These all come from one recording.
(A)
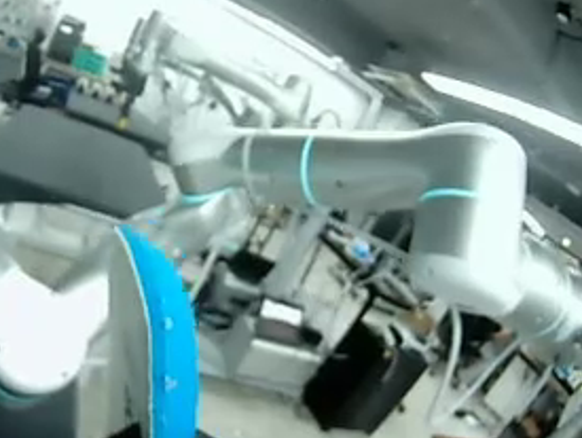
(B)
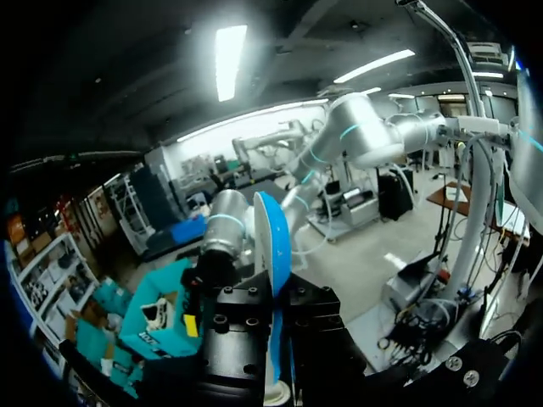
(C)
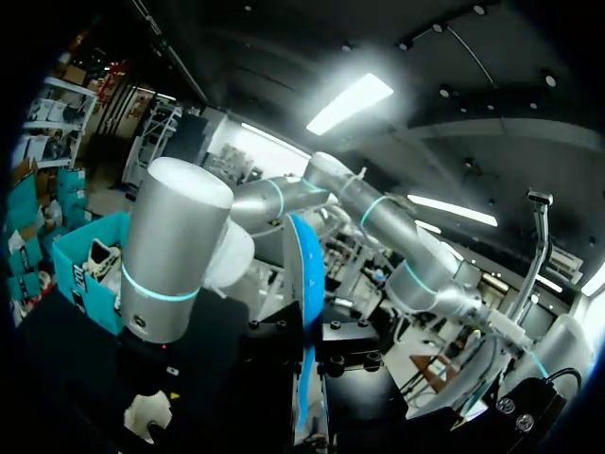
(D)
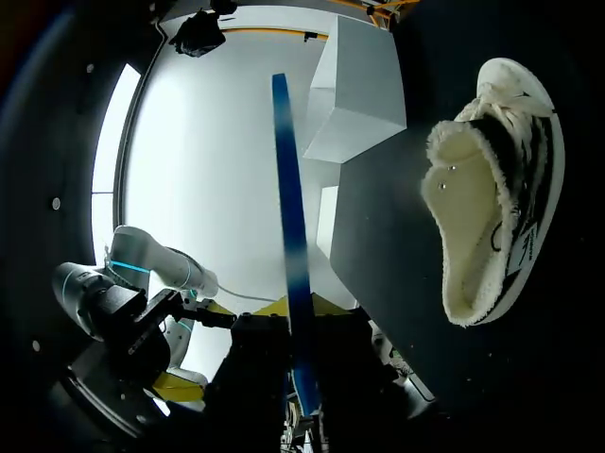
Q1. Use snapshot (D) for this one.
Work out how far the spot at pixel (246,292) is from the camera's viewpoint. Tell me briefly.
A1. Approximately 157cm.

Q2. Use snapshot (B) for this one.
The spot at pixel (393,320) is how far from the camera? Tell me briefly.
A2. It's roughly 79cm from the lens.

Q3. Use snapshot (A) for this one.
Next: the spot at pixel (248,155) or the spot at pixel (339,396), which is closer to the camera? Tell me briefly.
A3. Looks like the spot at pixel (248,155).

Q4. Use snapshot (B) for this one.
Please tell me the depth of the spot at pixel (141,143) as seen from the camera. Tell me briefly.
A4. 391cm from the camera.

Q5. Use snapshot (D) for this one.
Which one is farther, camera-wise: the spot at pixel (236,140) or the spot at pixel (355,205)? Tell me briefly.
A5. The spot at pixel (236,140) is deeper.

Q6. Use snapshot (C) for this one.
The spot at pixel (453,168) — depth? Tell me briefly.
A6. 314cm.

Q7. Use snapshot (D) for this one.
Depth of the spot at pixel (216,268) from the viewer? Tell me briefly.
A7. Close to 151cm.

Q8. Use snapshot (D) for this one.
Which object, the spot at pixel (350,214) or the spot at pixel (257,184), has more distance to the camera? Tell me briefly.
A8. The more distant is the spot at pixel (257,184).

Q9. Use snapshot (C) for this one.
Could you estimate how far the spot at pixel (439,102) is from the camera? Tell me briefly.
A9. About 176cm.

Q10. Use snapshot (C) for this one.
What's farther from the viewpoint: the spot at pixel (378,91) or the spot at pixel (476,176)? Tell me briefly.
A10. Looks like the spot at pixel (476,176).

